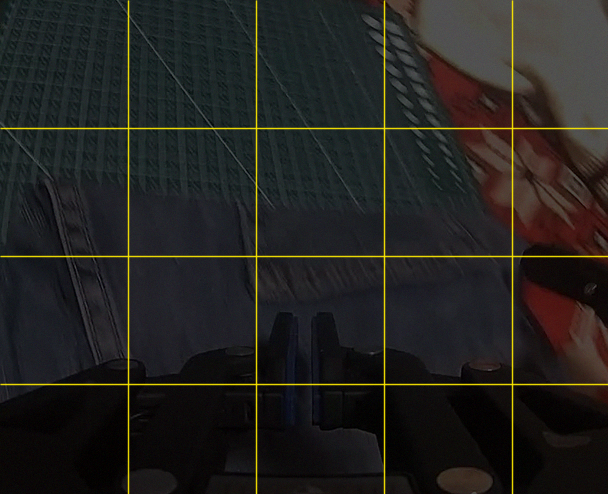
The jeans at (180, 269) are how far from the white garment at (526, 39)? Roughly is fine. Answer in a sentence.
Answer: I'd say 362 mm.
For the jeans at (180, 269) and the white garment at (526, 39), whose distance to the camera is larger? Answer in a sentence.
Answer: The white garment sits farther back.
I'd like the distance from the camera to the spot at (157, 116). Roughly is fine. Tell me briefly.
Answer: 260 mm from the camera.
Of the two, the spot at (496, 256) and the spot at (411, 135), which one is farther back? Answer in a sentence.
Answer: The spot at (411, 135) is further away.
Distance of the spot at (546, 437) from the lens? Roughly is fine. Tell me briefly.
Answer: Estimated at 67 mm.
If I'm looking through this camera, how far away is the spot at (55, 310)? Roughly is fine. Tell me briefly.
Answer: Depth: 177 mm.
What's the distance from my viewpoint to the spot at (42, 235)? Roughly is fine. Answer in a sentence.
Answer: The camera is 181 mm from the spot at (42, 235).
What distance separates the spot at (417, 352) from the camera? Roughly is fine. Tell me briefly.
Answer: Roughly 212 mm.
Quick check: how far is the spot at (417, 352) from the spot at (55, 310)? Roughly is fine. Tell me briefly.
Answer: approx 140 mm
